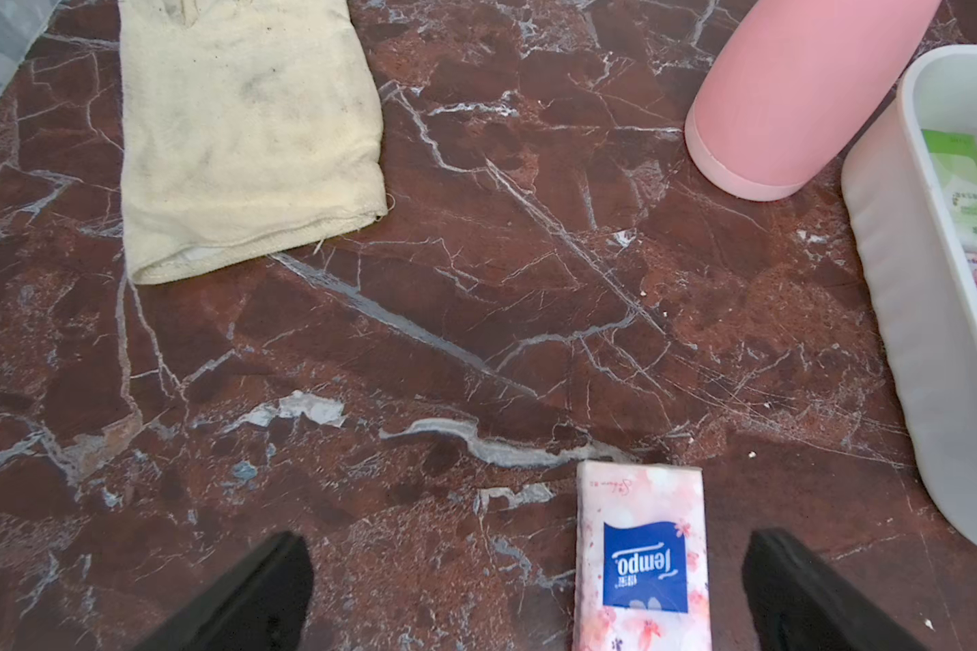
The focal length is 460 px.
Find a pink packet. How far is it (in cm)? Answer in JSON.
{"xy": [640, 579], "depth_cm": 17.8}
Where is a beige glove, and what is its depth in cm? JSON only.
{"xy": [252, 115], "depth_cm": 26.5}
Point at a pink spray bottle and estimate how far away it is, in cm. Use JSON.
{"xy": [817, 52], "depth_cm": 19.8}
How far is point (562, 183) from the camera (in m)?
0.27
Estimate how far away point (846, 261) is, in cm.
26.8
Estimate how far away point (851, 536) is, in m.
0.22
